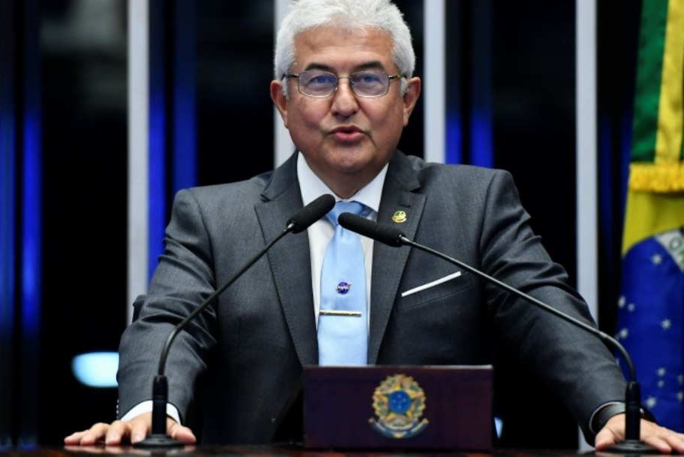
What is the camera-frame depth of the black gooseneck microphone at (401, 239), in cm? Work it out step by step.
Opposite edges: (350, 212), (638, 452)
Actual size across the view ≈ 37.4 cm
Size in pixels = √((638 − 350)² + (452 − 212)²) = 375 px
Focal length ≈ 5330 px
Depth = focal length × actual size / size in pixels = 5330 × 37.4 / 375 = 531.6 cm
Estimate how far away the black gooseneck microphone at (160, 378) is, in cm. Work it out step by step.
Opposite edges: (316, 198), (157, 449)
Actual size across the view ≈ 29.3 cm
Size in pixels = √((316 − 157)² + (449 − 198)²) = 297 px
Depth = focal length × actual size / size in pixels = 5330 × 29.3 / 297 = 525.8 cm
